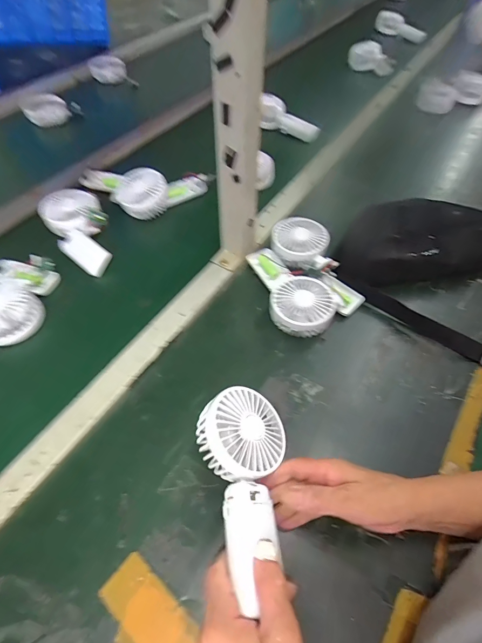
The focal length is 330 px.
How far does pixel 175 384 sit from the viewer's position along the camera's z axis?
0.438m

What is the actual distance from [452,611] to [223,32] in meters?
0.549

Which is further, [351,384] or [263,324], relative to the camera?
[263,324]

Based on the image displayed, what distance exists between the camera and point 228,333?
0.484 m

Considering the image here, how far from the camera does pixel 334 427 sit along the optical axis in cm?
40.4

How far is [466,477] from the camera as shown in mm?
308

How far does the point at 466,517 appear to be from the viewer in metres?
0.284

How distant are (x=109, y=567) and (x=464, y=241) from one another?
0.635 metres

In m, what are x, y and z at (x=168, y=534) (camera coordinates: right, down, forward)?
(-0.076, 0.223, 0.335)

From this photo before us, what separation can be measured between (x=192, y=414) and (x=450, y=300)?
0.422m

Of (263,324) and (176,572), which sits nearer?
(176,572)

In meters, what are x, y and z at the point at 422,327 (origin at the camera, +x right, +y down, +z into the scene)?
(0.261, 0.011, 0.473)

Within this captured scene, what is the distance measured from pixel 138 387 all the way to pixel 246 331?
167mm

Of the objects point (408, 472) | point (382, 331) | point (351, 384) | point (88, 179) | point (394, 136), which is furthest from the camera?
point (394, 136)

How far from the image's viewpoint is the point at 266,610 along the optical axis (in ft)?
0.701

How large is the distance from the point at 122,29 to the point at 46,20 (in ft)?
1.344

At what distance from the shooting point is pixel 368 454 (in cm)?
38.6

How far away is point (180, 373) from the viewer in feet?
1.464

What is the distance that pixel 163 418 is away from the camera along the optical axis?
1.351 feet

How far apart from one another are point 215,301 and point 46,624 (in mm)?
407

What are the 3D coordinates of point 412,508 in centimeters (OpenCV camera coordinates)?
(15.0, 16.4, 27.8)

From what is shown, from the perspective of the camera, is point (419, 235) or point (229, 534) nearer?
point (229, 534)

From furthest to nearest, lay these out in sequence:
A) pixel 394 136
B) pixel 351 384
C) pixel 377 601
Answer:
pixel 394 136 → pixel 351 384 → pixel 377 601
